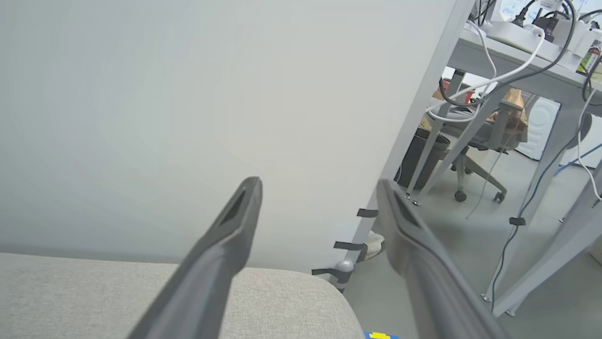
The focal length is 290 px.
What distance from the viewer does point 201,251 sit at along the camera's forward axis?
76mm

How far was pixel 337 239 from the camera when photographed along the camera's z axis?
2.066 feet

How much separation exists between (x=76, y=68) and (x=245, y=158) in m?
0.265

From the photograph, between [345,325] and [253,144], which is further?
[253,144]

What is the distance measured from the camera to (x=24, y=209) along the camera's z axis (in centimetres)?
48.7

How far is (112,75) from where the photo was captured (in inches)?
15.85

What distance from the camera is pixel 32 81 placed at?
0.394 metres

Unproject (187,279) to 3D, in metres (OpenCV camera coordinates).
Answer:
(-0.026, 0.025, 0.069)

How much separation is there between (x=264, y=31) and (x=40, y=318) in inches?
16.17

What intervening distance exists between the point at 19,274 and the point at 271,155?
34.6 cm

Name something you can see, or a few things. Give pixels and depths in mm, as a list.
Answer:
- grey cushion [109,314]: 305 mm

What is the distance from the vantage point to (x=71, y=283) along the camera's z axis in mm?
325

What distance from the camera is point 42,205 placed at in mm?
488

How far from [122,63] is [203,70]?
0.352 feet

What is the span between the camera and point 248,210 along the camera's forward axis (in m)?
0.092

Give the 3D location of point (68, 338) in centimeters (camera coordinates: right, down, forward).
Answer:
(-21.8, 15.8, 27.4)

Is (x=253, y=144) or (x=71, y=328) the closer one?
(x=71, y=328)

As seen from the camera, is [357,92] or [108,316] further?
[357,92]
